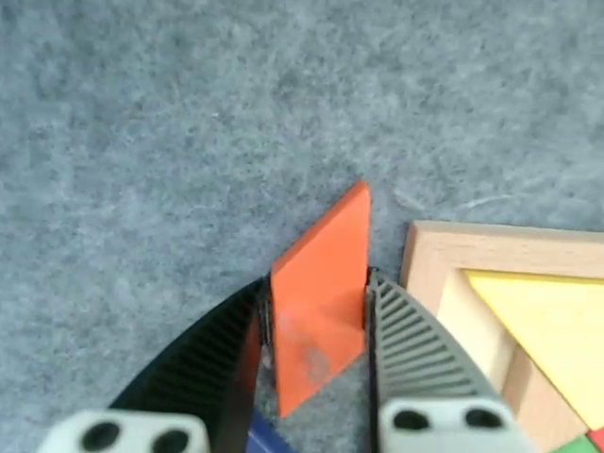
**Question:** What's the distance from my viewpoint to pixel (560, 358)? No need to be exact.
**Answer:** Somewhere near 12cm.

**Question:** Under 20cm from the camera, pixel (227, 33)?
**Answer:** Yes

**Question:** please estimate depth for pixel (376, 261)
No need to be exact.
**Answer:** Somewhere near 12cm.

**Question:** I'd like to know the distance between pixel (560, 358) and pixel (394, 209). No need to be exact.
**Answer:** That's roughly 6cm.

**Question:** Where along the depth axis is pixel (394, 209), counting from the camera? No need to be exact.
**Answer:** I'd estimate 11cm.

